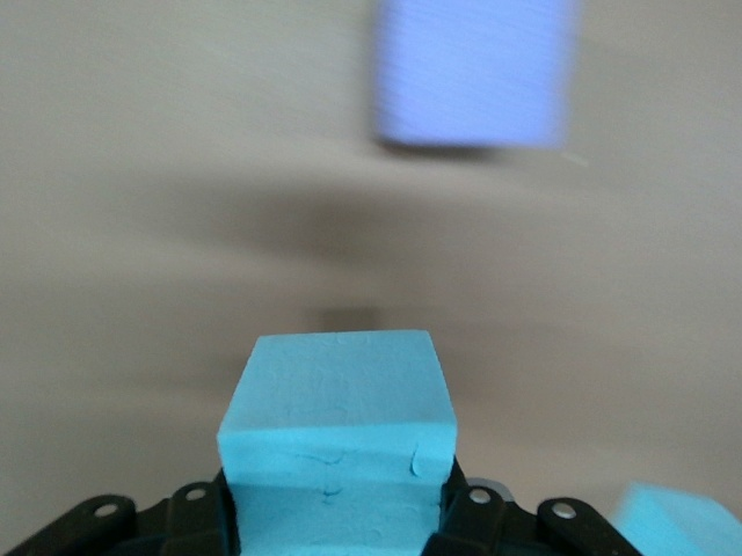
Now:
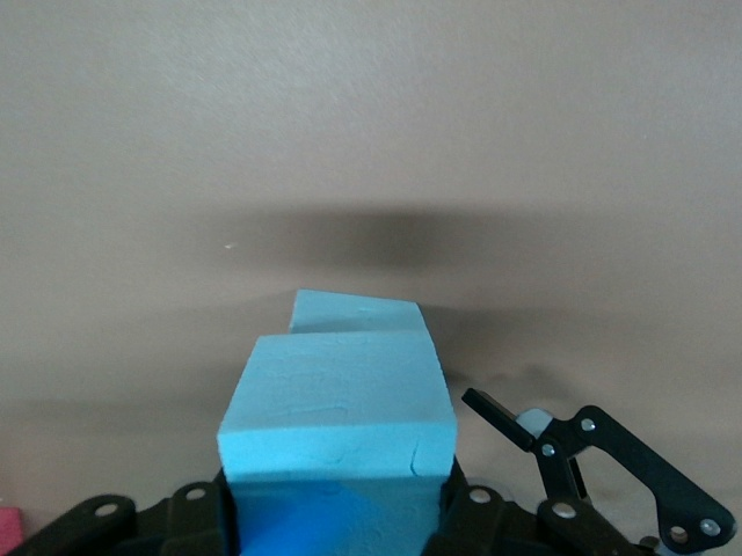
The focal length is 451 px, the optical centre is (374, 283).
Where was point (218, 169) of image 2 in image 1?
[606, 394]
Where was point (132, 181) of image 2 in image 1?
[540, 395]
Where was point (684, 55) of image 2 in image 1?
out of view
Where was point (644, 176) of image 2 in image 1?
out of view
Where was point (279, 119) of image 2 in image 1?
[663, 366]
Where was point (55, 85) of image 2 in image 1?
[514, 326]
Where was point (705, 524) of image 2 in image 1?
out of view
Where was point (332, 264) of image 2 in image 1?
[659, 465]
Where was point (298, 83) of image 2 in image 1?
[686, 344]
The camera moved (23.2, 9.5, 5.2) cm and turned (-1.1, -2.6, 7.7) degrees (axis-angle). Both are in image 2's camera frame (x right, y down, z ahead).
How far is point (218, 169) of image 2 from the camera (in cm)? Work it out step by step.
Match in image 1: (606, 394)
Lens distortion: small
With the camera's turn undone = (606, 394) rotated by (1.1, 2.6, -7.7) degrees = (644, 353)
Parallax in x = 644 - 218 = 426 px
Pixels from centre = 644 - 374 = 270 px
Depth = (focal length · move right - pixels from centre · move ahead) / parallax = (451 · 23.2 - 270 · 5.2) / 426 = (10463.2 - 1404) / 426 = 9059.2 / 426 = 21.3 cm
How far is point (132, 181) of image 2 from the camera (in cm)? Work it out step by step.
Match in image 1: (540, 395)
Lens distortion: small
With the camera's turn undone = (540, 395) rotated by (1.1, 2.6, -7.7) degrees = (576, 363)
Parallax in x = 576 - 132 = 444 px
Pixels from centre = 576 - 374 = 202 px
Depth = (focal length · move right - pixels from centre · move ahead) / parallax = (451 · 23.2 - 202 · 5.2) / 444 = (10463.2 - 1050.4) / 444 = 9412.8 / 444 = 21.2 cm
